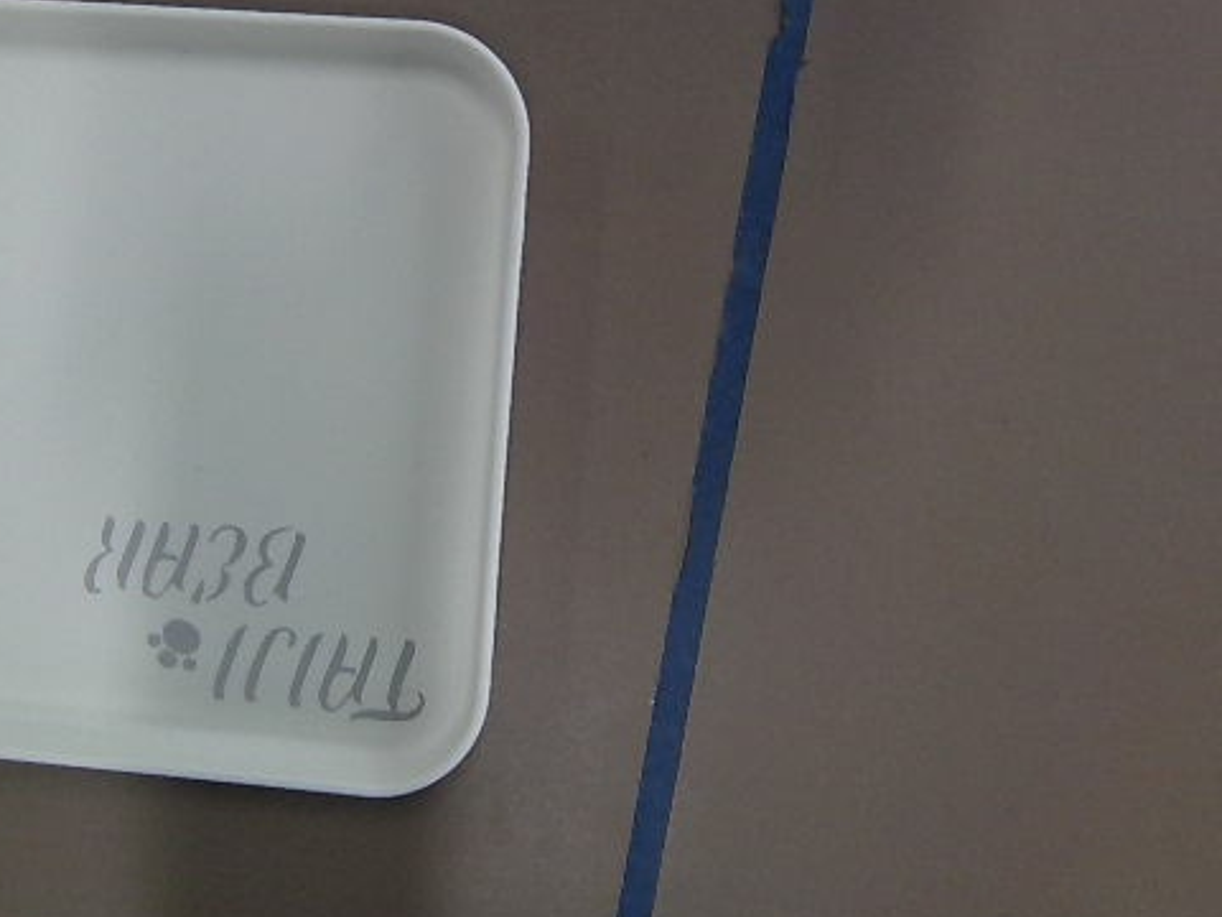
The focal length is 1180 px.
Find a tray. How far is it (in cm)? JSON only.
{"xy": [95, 319], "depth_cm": 35.1}
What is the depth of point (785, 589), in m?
0.342
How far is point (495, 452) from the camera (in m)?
0.342
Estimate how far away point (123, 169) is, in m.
0.348
